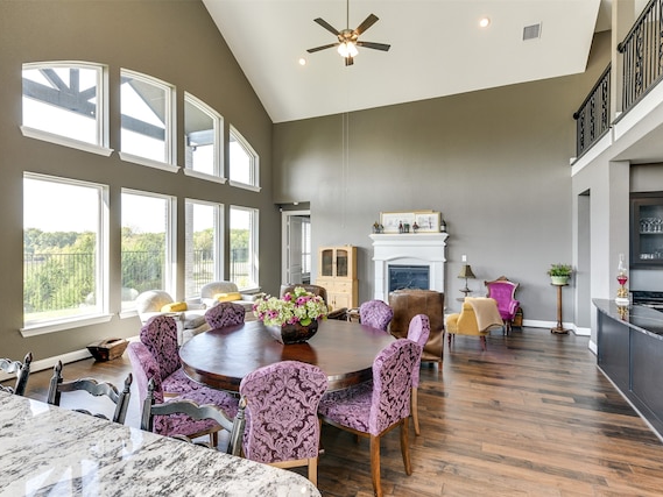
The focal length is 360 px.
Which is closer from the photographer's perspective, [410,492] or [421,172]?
[410,492]

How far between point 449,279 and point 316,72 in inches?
194

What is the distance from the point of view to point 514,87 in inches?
258

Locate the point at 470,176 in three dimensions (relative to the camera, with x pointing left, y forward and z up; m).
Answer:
(-2.69, 6.89, 1.40)

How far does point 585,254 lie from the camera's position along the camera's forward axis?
5.87 metres

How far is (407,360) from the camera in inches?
86.9

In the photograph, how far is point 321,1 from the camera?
5891mm

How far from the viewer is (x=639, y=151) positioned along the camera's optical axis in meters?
3.89

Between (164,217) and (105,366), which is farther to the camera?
(164,217)

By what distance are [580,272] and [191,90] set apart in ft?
24.4

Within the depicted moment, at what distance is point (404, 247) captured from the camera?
7.18 m

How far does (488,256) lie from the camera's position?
264 inches

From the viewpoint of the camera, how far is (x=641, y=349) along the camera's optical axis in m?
3.02

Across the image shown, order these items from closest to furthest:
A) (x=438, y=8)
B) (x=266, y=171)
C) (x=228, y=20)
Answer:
(x=438, y=8) < (x=228, y=20) < (x=266, y=171)

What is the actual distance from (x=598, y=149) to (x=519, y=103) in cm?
229

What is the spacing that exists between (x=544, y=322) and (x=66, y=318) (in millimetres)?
7426

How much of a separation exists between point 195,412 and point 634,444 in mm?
3185

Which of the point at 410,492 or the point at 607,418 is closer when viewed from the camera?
the point at 410,492

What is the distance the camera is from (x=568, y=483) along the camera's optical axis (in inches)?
85.4

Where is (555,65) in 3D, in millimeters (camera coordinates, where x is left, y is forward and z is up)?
(-3880, 6130, 3173)

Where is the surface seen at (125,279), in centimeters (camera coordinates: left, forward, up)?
(310, 543, -47)

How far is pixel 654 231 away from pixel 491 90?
3624 millimetres

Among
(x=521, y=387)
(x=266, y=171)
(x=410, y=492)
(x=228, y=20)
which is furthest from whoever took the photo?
(x=266, y=171)
